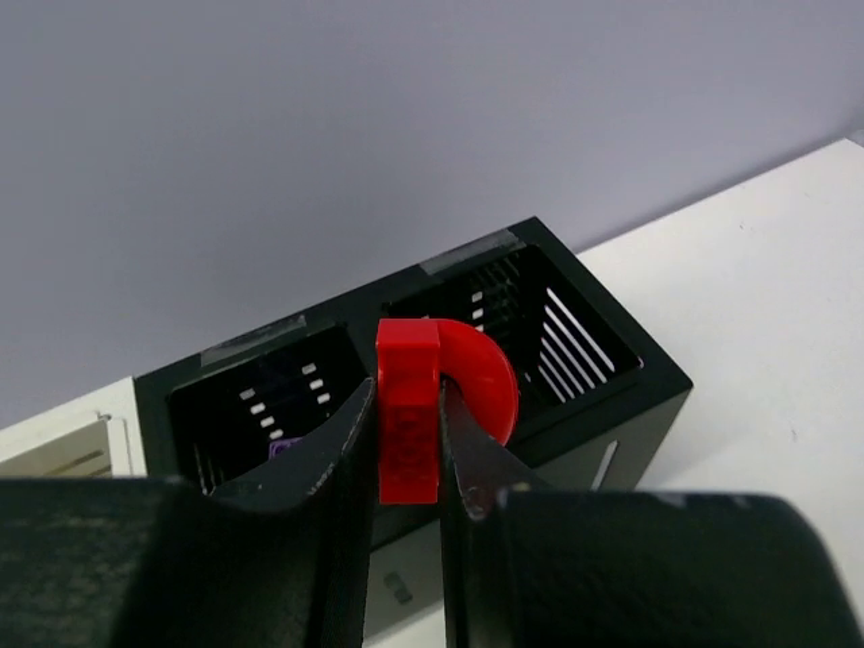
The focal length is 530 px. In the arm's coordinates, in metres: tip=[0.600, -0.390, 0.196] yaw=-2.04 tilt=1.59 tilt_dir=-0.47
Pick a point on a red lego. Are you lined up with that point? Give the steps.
Red lego: pixel (409, 405)
Going straight down, the gripper lands at: (409, 390)
Gap right in the image ≈ 0.002 m
Gap up in the image ≈ -0.015 m
Image right, in the arm's axes = (cos(yaw), sin(yaw)) = (cos(-2.04), sin(-2.04)) = (-0.452, -0.892)
Image up, in the arm's axes = (-sin(yaw), cos(yaw)) = (0.892, -0.452)
Move = gap right × image right + gap up × image up = 0.002 × (-0.452, -0.892) + (-0.015) × (0.892, -0.452) = (-0.014, 0.005) m
Target = tip + move = (0.600, -0.390) + (-0.014, 0.005) = (0.586, -0.385) m
Distance to move = √((-0.014)² + 0.005²) = 0.015 m
Lined up (within 0.02 m)? 0.015 < 0.02, so yes
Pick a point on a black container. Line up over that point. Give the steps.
Black container: pixel (635, 385)
Going straight down, the gripper lands at: (409, 390)
Gap right in the image ≈ 0.075 m
Gap up in the image ≈ 0.025 m
Image right, in the arm's axes = (cos(yaw), sin(yaw)) = (cos(-2.04), sin(-2.04)) = (-0.452, -0.892)
Image up, in the arm's axes = (-sin(yaw), cos(yaw)) = (0.892, -0.452)
Move = gap right × image right + gap up × image up = 0.075 × (-0.452, -0.892) + 0.025 × (0.892, -0.452) = (-0.012, -0.078) m
Target = tip + move = (0.600, -0.390) + (-0.012, -0.078) = (0.588, -0.468) m
Distance to move = √((-0.012)² + (-0.078)²) = 0.079 m
Lined up before the move (within 0.02 m)? 0.079 ≥ 0.02, so no
